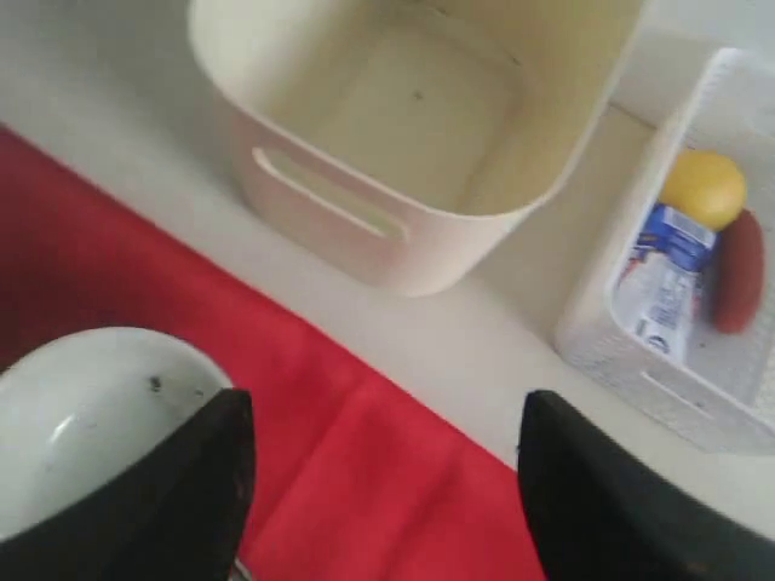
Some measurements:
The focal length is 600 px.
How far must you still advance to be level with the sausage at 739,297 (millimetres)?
251 millimeters
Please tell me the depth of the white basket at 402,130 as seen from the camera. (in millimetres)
418 millimeters
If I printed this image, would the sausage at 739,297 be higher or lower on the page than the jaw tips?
higher
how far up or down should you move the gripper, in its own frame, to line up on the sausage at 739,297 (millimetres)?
down 79 millimeters
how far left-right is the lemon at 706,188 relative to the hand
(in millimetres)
right 200 millimeters
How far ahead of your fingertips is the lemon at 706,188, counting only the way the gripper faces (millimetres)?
264 millimeters
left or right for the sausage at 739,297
right
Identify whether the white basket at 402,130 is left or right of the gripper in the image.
right
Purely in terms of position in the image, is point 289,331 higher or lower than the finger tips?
higher
